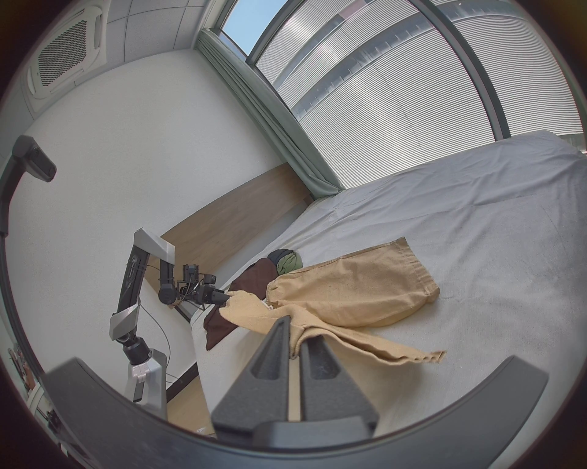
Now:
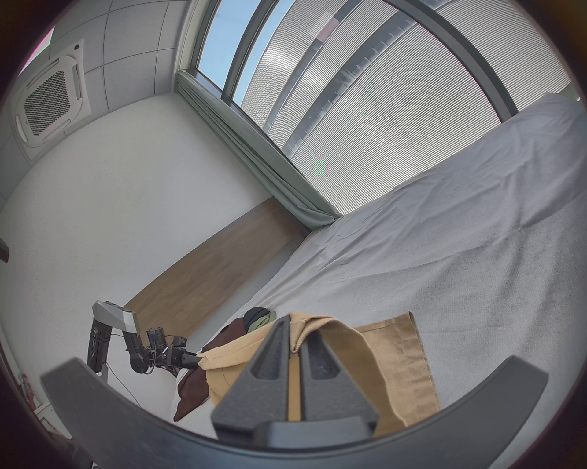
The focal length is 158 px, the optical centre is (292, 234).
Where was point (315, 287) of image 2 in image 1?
[332, 233]
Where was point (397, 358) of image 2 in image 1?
[400, 255]
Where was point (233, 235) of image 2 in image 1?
[248, 193]
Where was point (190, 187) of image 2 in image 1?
[210, 143]
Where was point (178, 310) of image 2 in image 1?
[195, 256]
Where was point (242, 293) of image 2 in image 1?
[254, 244]
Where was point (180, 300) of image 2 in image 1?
[198, 247]
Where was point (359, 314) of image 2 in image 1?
[371, 242]
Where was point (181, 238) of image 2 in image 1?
[200, 191]
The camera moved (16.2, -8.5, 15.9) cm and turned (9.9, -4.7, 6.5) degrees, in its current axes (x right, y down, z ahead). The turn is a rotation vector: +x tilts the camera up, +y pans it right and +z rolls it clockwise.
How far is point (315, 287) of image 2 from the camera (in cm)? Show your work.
In image 1: (332, 233)
Lens distortion: small
With the camera's turn undone = (332, 233) rotated by (-9.9, 4.7, -6.5) degrees = (348, 255)
Disparity in x = 348 - 315 = 33 px
Pixels from centre = 348 - 292 = 56 px
Depth = (focal length * move right - pixels from centre * move ahead) / disparity = (158 * 16.2 - 56 * 15.9) / 33 = (2559.6 - 890.4) / 33 = 1669.2 / 33 = 50.6 cm
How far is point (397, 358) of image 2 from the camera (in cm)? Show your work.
In image 1: (400, 255)
Lens distortion: too large to triangulate
Depth by eye ≈ 14.8 cm
